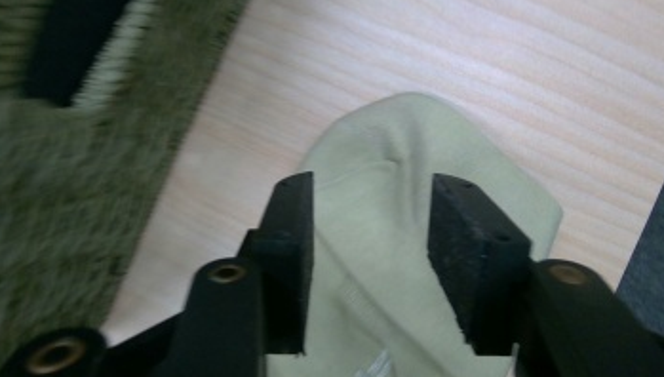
### Tell me which of the pale green sock seen at column 362, row 139 and the basket seen at column 18, row 221 is more distant from the lens.
pale green sock

### How far back from the lens is point column 645, row 160, in metres? Just the number.
0.18

### How far away does point column 320, row 132 sit from the point where this was shot, in metres? Just the number.
0.18

### Give an estimate of the distance between the basket seen at column 18, row 221 and the pale green sock seen at column 362, row 139. I need it in metres. Just the number.
0.12

### How much distance separates the camera from point column 425, row 23, in metres? Just the number.
0.18

### Camera distance of point column 14, row 280, in metres? Just the number.
0.11

### How far back from the lens is point column 368, row 6, in metres? Just the number.
0.18

